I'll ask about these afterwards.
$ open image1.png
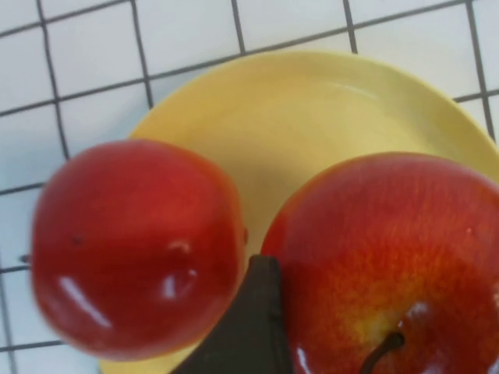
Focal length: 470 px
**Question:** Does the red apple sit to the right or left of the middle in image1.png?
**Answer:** left

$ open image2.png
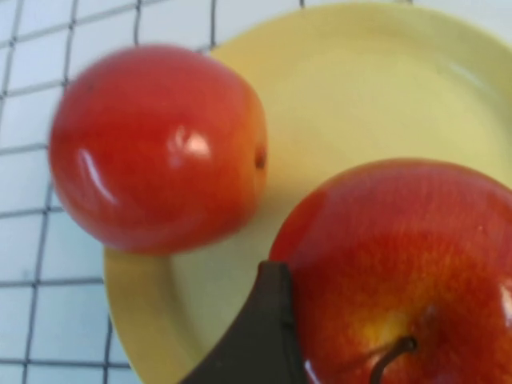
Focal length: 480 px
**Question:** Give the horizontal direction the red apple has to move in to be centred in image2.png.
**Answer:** right

